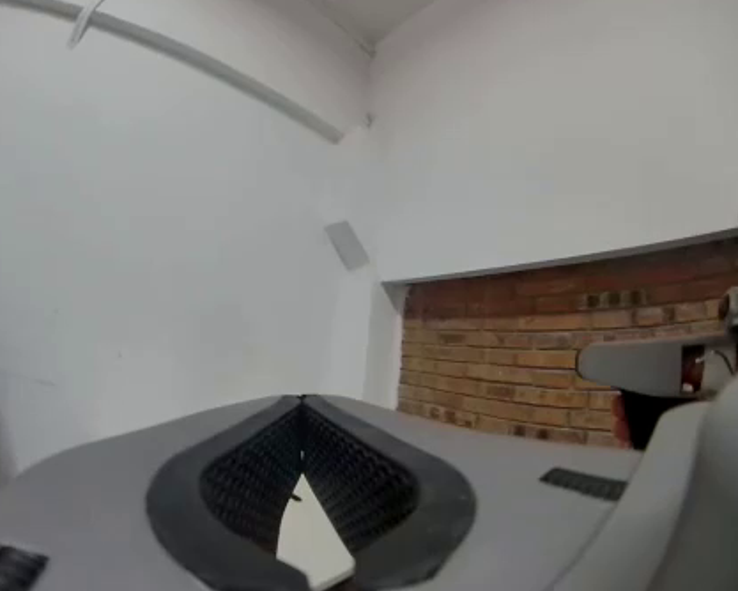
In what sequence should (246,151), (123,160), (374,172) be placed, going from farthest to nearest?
(374,172)
(246,151)
(123,160)

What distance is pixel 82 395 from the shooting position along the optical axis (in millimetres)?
491

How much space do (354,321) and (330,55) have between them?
5.268 feet

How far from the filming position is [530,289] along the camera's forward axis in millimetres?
973

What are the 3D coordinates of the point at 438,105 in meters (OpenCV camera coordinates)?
(0.391, -0.927, 1.159)

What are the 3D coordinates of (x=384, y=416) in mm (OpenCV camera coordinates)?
(7, 42, 92)

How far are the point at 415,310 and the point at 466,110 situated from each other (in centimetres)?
95.6

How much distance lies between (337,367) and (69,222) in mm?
1183

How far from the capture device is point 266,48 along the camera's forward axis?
3.050 ft

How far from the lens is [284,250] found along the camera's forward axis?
105.1cm

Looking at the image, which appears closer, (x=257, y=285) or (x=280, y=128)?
(x=257, y=285)

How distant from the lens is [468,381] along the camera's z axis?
3.481 feet

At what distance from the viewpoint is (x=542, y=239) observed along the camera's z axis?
0.846 metres

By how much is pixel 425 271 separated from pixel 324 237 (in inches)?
19.00

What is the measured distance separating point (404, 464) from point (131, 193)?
1.002 m

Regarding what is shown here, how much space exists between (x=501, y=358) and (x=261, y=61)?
1.666 m

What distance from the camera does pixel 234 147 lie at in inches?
34.83

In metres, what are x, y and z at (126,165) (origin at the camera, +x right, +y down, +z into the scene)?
(-0.785, -0.419, 0.579)

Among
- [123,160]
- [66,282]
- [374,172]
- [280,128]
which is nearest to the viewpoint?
[66,282]

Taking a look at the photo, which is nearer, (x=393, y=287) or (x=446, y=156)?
(x=446, y=156)

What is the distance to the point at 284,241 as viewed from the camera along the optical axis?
3.455 ft

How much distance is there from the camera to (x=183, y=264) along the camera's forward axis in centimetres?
74.3
